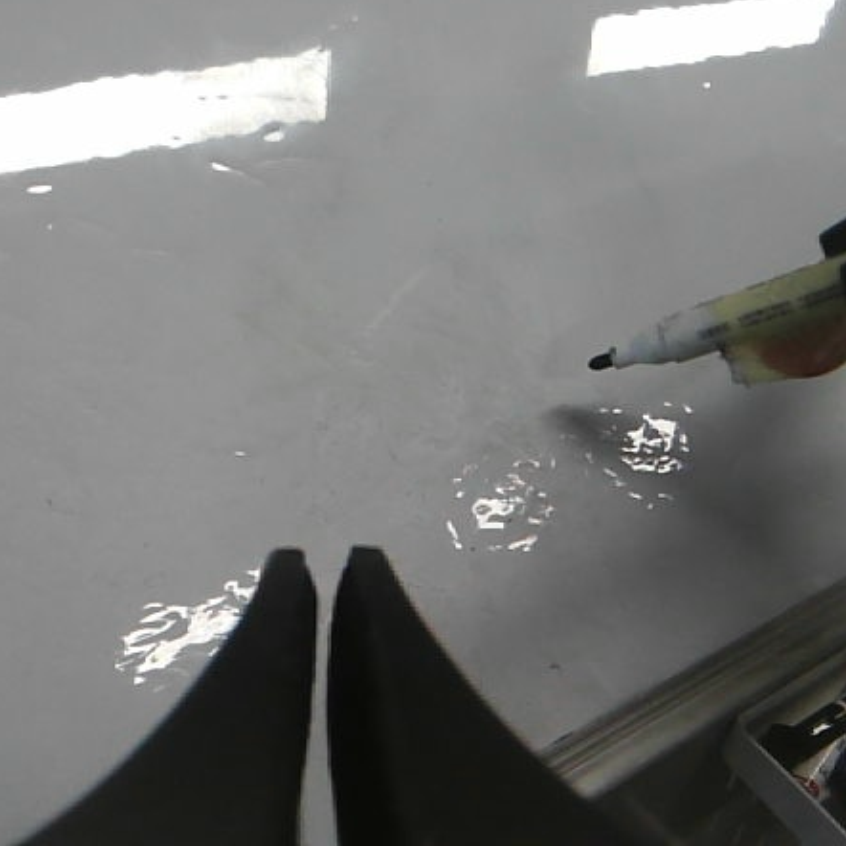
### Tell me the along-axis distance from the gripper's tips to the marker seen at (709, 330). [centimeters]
17.8 cm

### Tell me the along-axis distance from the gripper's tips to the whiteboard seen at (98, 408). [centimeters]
12.9 cm

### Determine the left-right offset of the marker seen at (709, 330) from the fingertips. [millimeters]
Right 121 mm

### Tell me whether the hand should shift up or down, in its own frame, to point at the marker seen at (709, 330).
Down

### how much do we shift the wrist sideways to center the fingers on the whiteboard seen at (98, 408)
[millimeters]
Left 58 mm

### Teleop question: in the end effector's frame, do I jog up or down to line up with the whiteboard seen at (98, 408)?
Down

